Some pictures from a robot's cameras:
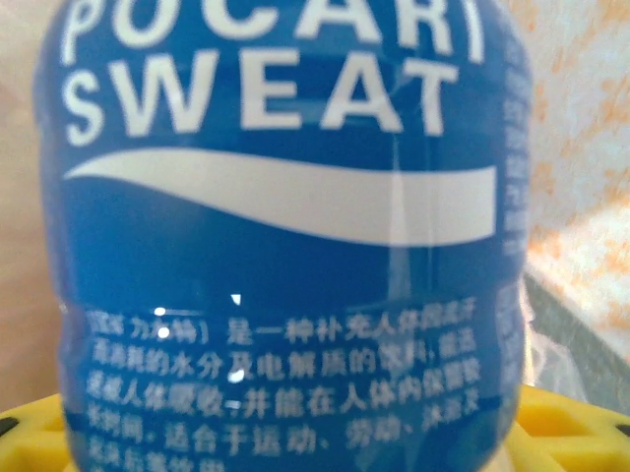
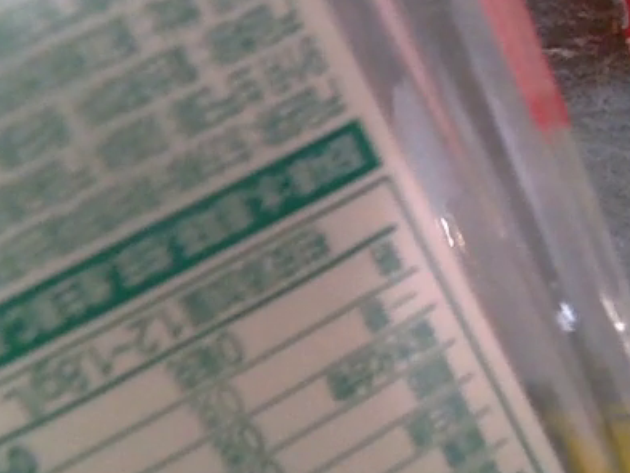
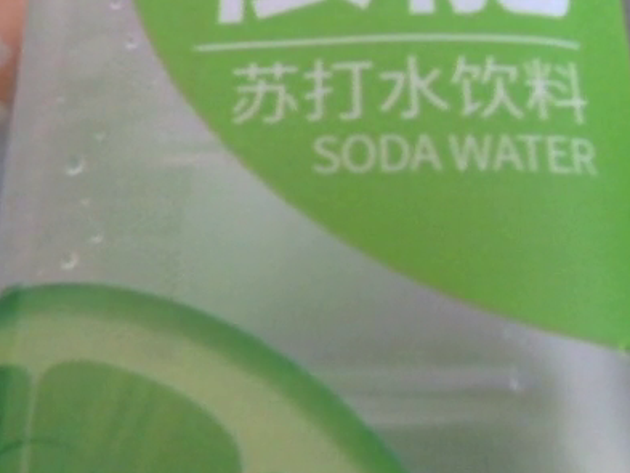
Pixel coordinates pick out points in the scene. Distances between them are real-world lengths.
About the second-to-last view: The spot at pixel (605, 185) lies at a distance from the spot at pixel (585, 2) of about 3 cm.
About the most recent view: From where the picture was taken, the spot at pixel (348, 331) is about 5 cm away.
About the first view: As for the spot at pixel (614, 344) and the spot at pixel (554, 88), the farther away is the spot at pixel (614, 344).
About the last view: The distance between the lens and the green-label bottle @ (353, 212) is 6 cm.
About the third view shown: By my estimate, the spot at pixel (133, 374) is 5 cm from the camera.
